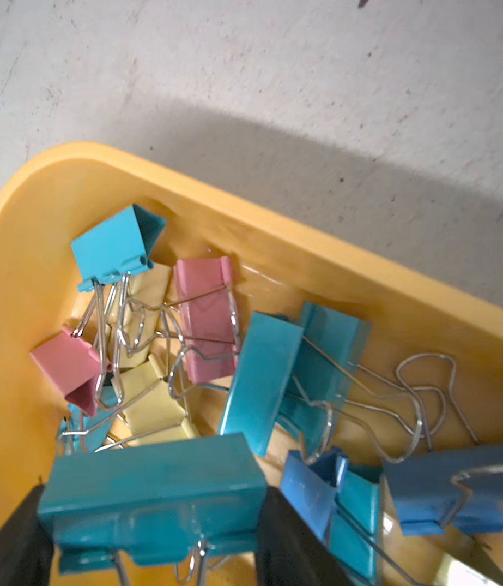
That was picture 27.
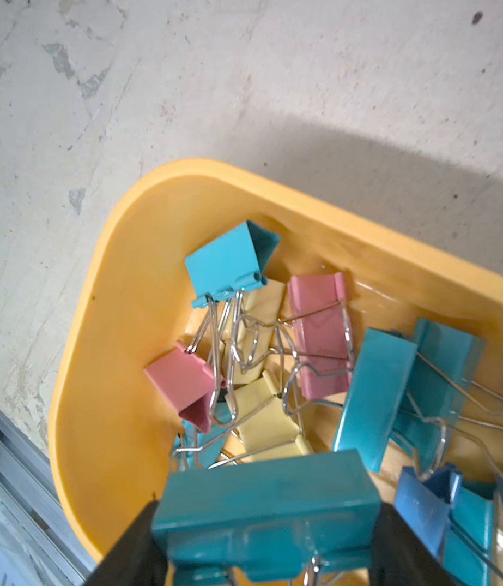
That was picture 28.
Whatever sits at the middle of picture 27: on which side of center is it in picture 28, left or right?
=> Right.
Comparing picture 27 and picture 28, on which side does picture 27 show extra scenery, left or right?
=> Right.
